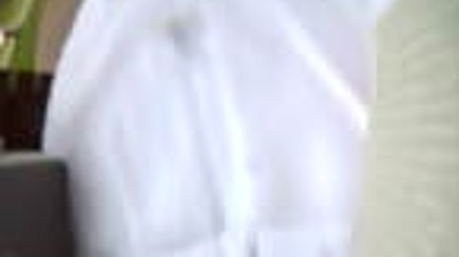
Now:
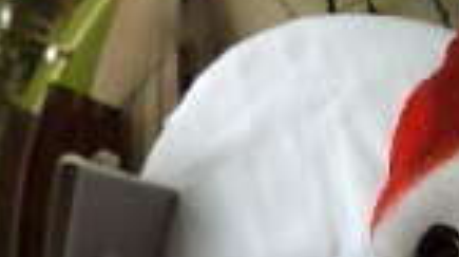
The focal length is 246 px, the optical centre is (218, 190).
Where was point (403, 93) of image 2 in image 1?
out of view
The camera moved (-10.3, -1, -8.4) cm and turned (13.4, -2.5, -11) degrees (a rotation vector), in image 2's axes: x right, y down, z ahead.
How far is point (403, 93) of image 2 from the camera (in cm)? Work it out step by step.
Match in image 1: out of view, so can't triangulate
Depth ≈ 19.2 cm
